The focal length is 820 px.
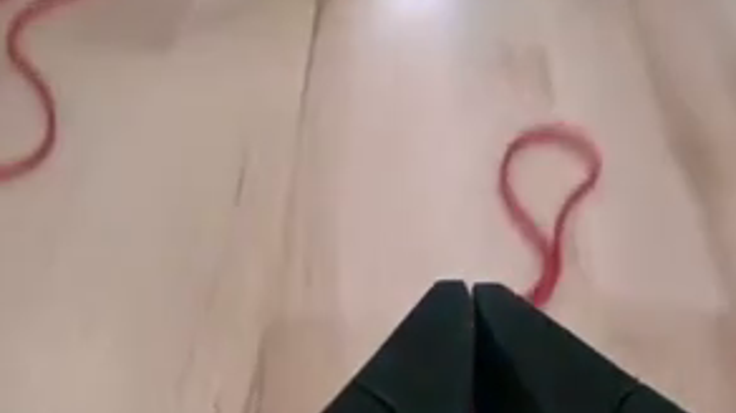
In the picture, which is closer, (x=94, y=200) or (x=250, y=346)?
(x=250, y=346)

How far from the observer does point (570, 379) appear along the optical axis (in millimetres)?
76

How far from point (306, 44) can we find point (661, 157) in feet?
0.441

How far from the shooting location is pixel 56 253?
215 mm

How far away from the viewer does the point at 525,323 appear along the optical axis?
9.1cm

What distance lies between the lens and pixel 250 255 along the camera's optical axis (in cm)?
22.4

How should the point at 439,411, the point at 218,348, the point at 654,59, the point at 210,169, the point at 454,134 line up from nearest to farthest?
the point at 439,411
the point at 218,348
the point at 210,169
the point at 454,134
the point at 654,59

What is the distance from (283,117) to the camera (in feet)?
0.878

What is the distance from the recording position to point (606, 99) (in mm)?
305

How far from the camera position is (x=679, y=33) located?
352 millimetres

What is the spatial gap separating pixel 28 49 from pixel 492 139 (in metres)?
0.157

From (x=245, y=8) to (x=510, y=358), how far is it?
9.90 inches

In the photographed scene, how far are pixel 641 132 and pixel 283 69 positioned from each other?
0.131 metres

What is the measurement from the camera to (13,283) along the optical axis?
205 millimetres

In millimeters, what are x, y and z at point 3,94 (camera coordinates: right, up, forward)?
(-112, 35, 254)

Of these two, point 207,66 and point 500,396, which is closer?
point 500,396

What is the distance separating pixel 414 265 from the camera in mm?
231

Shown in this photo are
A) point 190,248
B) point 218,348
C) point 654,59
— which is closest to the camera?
point 218,348

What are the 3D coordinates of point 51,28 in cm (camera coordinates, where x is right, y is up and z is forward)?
(-10.8, 6.1, 28.2)

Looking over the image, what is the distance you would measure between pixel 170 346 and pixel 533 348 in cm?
13.5

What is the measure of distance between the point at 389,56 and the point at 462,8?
52 mm

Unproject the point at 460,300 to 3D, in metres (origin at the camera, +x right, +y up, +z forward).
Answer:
(0.011, -0.011, 0.099)

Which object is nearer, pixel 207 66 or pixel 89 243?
pixel 89 243
